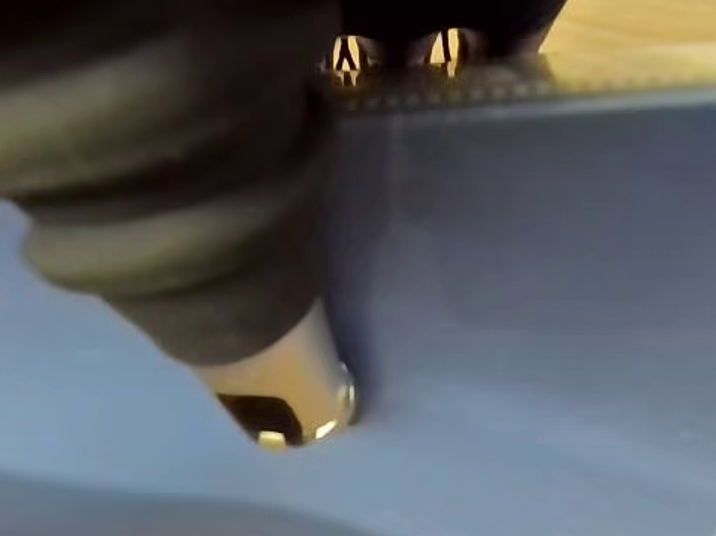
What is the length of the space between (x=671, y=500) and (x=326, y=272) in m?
0.093

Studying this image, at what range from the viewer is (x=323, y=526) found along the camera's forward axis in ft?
0.368

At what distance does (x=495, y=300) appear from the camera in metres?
0.078

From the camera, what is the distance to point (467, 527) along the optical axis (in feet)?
0.360

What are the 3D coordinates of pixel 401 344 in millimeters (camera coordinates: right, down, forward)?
(8, 14, 84)

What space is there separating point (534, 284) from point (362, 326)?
0.097 feet

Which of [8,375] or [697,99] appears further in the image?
[8,375]

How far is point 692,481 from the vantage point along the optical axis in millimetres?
95

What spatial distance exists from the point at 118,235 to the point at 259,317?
2.0 centimetres

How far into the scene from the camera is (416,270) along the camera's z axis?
7.3 centimetres

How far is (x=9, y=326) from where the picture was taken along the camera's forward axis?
90 millimetres

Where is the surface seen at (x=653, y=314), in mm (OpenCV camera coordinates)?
(51, 8, 81)

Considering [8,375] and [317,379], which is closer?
[317,379]

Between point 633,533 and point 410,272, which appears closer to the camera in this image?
point 410,272

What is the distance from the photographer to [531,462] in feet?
0.346

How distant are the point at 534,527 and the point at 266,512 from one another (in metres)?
0.066

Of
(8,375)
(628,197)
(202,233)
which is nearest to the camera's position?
(202,233)

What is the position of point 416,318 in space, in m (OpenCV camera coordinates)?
(0.010, 0.009, 0.080)

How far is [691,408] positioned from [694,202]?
0.045m

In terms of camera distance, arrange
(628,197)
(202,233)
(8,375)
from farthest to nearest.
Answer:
(8,375) → (628,197) → (202,233)

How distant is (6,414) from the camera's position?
4.14 inches

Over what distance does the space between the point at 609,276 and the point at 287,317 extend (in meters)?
0.055

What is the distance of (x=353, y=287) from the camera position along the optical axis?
75 millimetres
